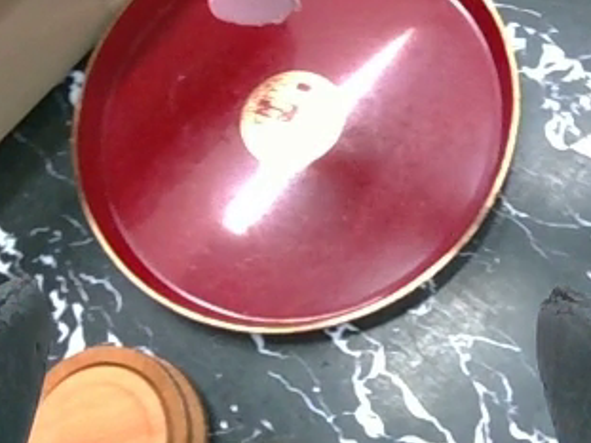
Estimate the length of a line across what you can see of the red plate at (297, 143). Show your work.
Actual span ≈ 30.0 cm
Edge pixels: (83, 193), (516, 77)
Span in the image = √((516 - 83)² + (193 - 77)²) = 448 px
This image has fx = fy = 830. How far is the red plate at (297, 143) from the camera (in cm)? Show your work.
Distance = focal length × actual span / span in the image = 830 × 30.0 / 448 = 55.6 cm
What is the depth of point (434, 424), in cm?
48.5
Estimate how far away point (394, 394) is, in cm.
49.5
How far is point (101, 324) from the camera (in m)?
0.55
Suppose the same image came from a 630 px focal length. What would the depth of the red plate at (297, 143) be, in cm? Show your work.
Distance = focal length × actual span / span in the image = 630 × 30.0 / 448 = 42.2 cm
